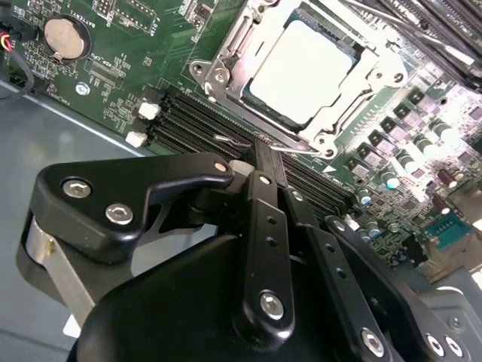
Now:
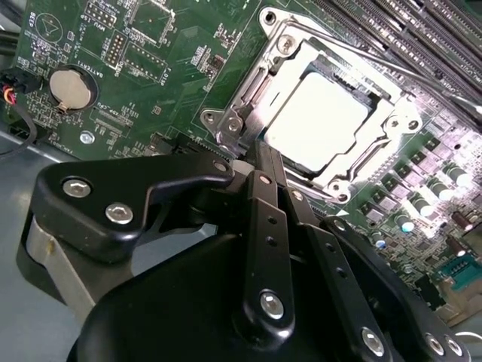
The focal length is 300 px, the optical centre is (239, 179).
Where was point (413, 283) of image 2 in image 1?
[400, 243]
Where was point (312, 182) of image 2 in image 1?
[298, 136]
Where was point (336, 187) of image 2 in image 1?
[321, 141]
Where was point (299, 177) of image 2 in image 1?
[285, 130]
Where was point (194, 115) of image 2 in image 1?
[183, 67]
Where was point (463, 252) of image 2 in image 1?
[447, 210]
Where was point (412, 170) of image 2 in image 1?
[397, 125]
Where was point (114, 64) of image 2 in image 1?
[105, 14]
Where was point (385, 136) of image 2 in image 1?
[370, 89]
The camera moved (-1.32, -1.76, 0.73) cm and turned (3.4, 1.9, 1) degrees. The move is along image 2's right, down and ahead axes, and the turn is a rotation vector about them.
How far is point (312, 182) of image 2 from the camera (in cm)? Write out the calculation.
In image 1: (298, 136)
Lens distortion: small
With the camera's turn undone = (298, 136) rotated by (-3.4, -1.9, -1) degrees = (287, 153)
Shift in y = 153 - 182 = -29 px
Pixels from centre = 153 - 179 = -26 px
Depth = (focal length * move down - pixels from centre * move ahead) / shift = (300 * (-1.76) - (-26) * 0.73) / (-29) = (-528 - (-18.98)) / (-29) = -509.02 / (-29) = 17.6 cm
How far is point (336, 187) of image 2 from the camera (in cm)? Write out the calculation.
In image 1: (321, 141)
Lens distortion: small
With the camera's turn undone = (321, 141) rotated by (-3.4, -1.9, -1) degrees = (309, 158)
Shift in y = 158 - 187 = -29 px
Pixels from centre = 158 - 179 = -21 px
Depth = (focal length * move down - pixels from centre * move ahead) / shift = (300 * (-1.76) - (-21) * 0.73) / (-29) = (-528 - (-15.33)) / (-29) = -512.67 / (-29) = 17.7 cm
